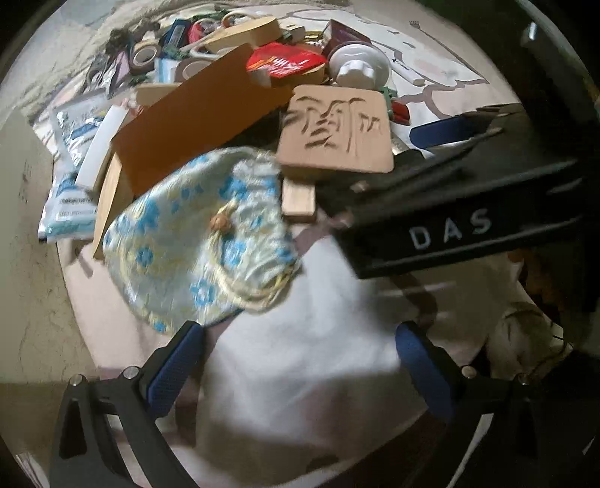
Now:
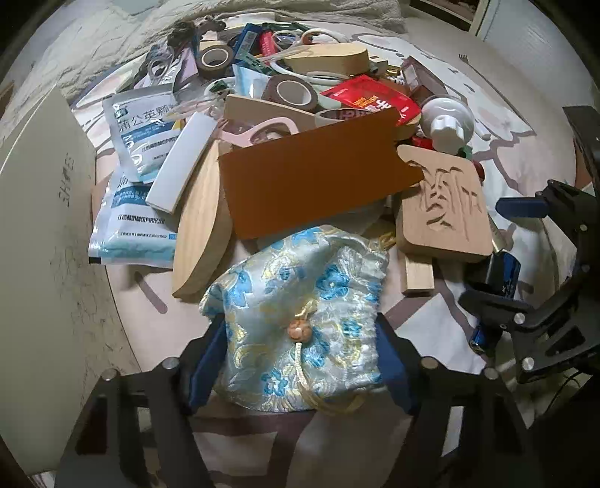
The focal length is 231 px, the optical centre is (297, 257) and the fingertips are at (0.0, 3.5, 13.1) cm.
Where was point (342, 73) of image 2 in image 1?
[254, 45]
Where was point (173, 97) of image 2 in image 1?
[105, 98]
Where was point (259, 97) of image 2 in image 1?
[172, 81]
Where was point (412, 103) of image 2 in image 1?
[319, 57]
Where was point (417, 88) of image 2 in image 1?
[327, 43]
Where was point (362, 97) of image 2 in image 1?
[260, 60]
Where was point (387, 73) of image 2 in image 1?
[308, 39]
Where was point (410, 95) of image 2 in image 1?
[322, 52]
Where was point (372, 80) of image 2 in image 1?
[281, 45]
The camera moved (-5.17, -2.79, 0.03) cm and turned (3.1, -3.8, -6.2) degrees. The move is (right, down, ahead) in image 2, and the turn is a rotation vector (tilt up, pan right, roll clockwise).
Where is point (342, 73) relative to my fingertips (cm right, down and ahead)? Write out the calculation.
In image 1: (254, 45)
Lens distortion: too large to triangulate
Depth ≈ 15.5 cm
Right of the camera ≈ 4.0 cm
Down from the camera ≈ -16.3 cm
Offset = (right, down, depth) - fingertips = (4.0, -16.3, 15.5) - (0.0, 3.5, 13.1) = (4.0, -19.8, 2.4) cm
Between the fingers? no
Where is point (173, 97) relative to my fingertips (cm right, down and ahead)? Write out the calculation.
In image 1: (105, 98)
Lens distortion: too large to triangulate
Depth ≈ 14.0 cm
Right of the camera ≈ -10.5 cm
Down from the camera ≈ -13.5 cm
Offset = (right, down, depth) - fingertips = (-10.5, -13.5, 14.0) - (0.0, 3.5, 13.1) = (-10.5, -17.0, 0.9) cm
Between the fingers? no
